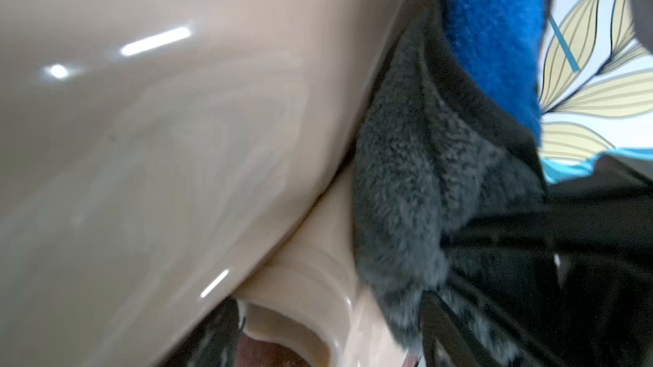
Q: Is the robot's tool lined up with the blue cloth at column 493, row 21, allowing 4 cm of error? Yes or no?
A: No.
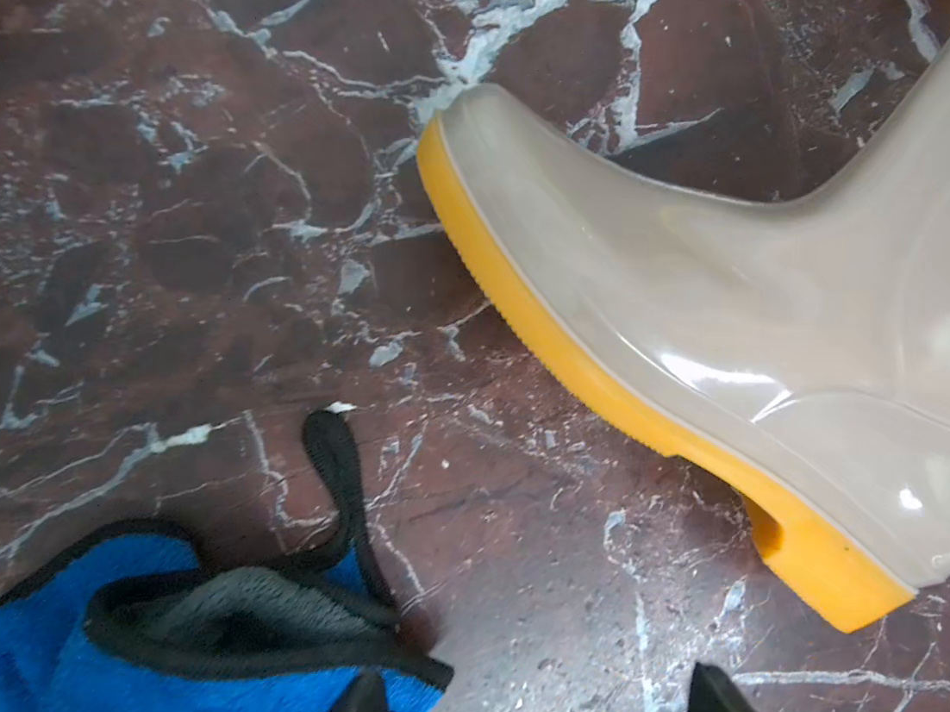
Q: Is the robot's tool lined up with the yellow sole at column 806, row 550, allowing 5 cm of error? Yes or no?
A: No.
